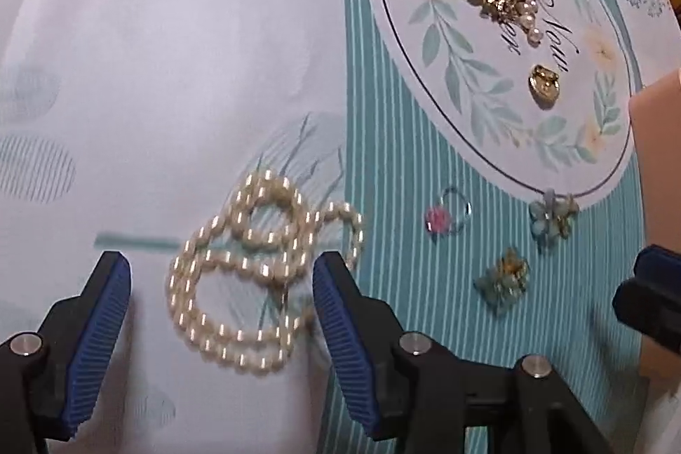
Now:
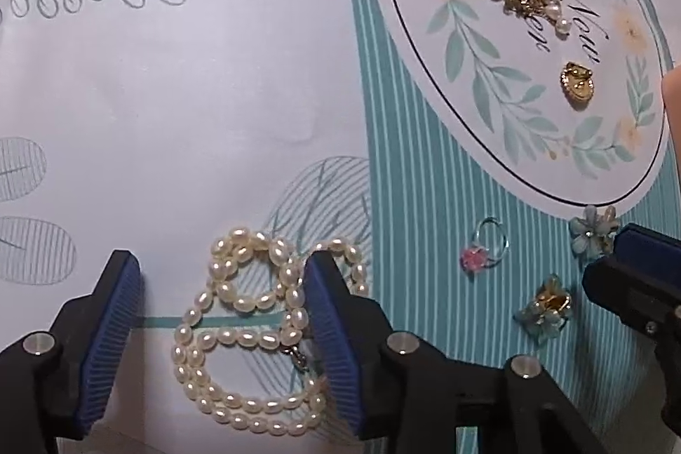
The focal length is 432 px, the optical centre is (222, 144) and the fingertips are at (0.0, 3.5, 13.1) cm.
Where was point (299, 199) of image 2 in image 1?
[282, 145]
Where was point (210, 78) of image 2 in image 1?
[215, 35]
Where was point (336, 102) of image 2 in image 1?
[323, 67]
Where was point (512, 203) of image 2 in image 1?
[475, 179]
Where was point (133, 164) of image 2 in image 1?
[139, 99]
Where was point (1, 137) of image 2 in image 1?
[19, 65]
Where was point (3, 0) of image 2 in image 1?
out of view
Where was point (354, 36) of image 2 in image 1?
[343, 16]
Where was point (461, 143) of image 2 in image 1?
[431, 119]
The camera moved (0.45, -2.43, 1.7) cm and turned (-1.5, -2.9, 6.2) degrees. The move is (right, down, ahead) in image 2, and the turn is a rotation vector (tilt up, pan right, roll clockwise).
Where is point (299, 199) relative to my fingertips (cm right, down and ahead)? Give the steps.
Match in image 1: (282, 145)
Lens distortion: small
With the camera's turn undone = (282, 145) rotated by (1.5, 2.9, -6.2) degrees = (304, 126)
Parallax in y = 126 − 199 = -73 px
Pixels from centre = 126 − 144 = -18 px
Depth = (focal length × move down − pixels from centre × move ahead) ÷ parallax = (432 × (-2.43) − (-18) × 1.7) ÷ (-73) = (-1049.76 − (-30.6)) ÷ (-73) = -1019.16 ÷ (-73) = 14.0 cm
Right of the camera = (x − centre x) × depth ÷ focal length = (299 − 222) × 14.0 ÷ 432 = 2.5 cm
Down from the camera = (y − centre y) × depth ÷ focal length = (199 − 144) × 14.0 ÷ 432 = 1.8 cm
From the fingertips = (right, down, depth) − fingertips = (2.5, 1.8, 14.0) − (0.0, 3.5, 13.1) = (2.5, -1.7, 0.9) cm
Between the fingers? maybe
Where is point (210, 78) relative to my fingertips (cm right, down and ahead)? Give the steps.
Match in image 1: (215, 35)
Lens distortion: small
With the camera's turn undone = (215, 35) rotated by (1.5, 2.9, -6.2) degrees = (224, 23)
Parallax in y = 23 − 78 = -55 px
Pixels from centre = 23 − 144 = -121 px
Depth = (focal length × move down − pixels from centre × move ahead) ÷ parallax = (432 × (-2.43) − (-121) × 1.7) ÷ (-55) = (-1049.76 − (-205.7)) ÷ (-55) = -844.06 ÷ (-55) = 15.3 cm
Right of the camera = (x − centre x) × depth ÷ focal length = (210 − 222) × 15.3 ÷ 432 = -0.4 cm
Down from the camera = (y − centre y) × depth ÷ focal length = (78 − 144) × 15.3 ÷ 432 = -2.3 cm
From the fingertips = (right, down, depth) − fingertips = (-0.4, -2.3, 15.3) − (0.0, 3.5, 13.1) = (-0.4, -5.8, 2.2) cm
Between the fingers? no
